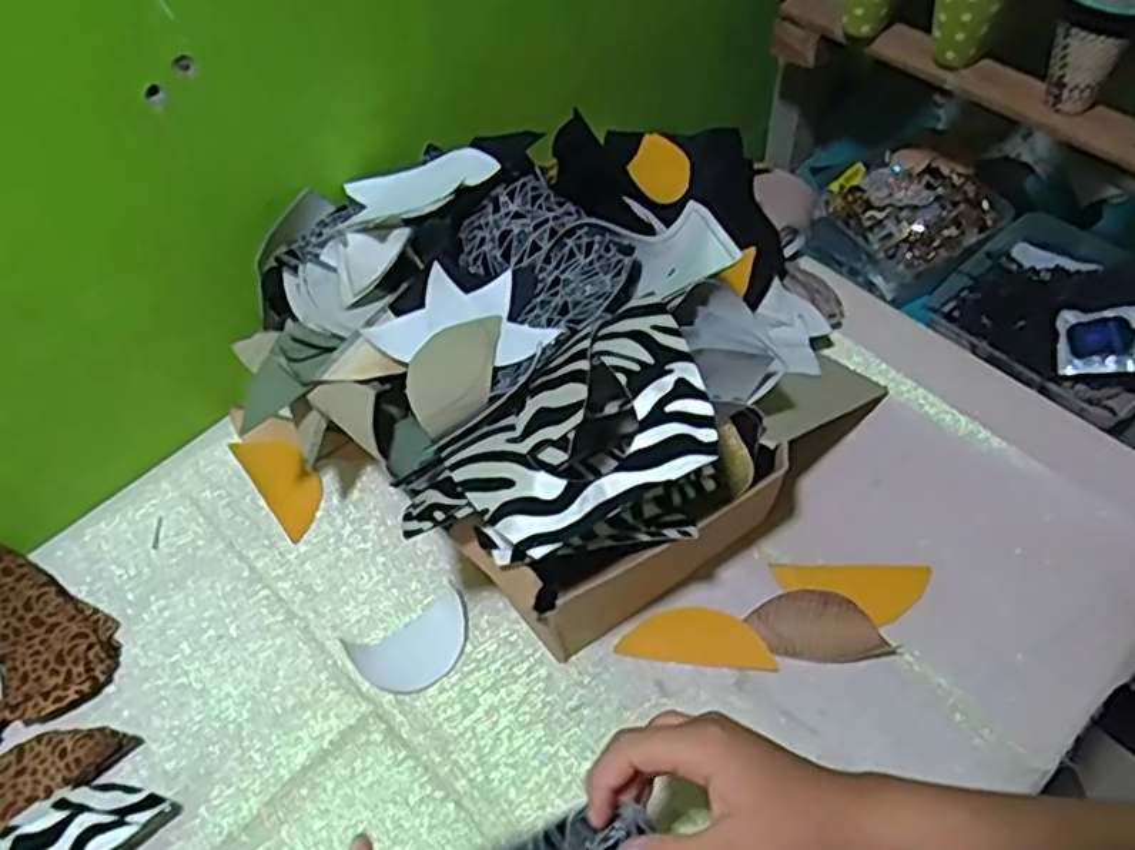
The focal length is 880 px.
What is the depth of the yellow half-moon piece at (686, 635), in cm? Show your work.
Edge pixels: (615, 646), (775, 659)
True size ≈ 11.0 cm
Apparent size = √((775 - 615)² + (659 - 646)²) = 161 px
Distance = focal length × true size / apparent size = 880 × 11.0 / 161 = 60.1 cm
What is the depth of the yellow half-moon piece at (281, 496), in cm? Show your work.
Edge pixels: (233, 442), (299, 541)
True size ≈ 9.3 cm
Apparent size = √((299 - 233)² + (541 - 442)²) = 119 px
Distance = focal length × true size / apparent size = 880 × 9.3 / 119 = 68.8 cm
